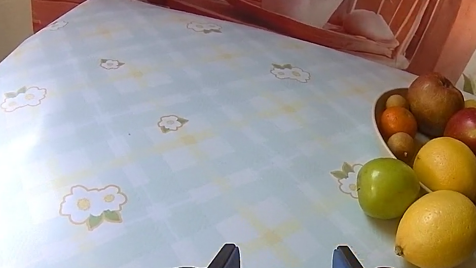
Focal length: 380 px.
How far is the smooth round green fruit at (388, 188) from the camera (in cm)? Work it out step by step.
Physical size ≈ 4.4 cm
Edges: (388, 158), (388, 219)
Size in the image = 219 - 158 = 61 px
Depth = focal length · physical size / size in the image = 380 · 4.4 / 61 = 27.4 cm
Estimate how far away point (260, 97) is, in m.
0.364
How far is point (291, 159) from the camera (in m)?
0.309
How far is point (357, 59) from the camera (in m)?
0.500
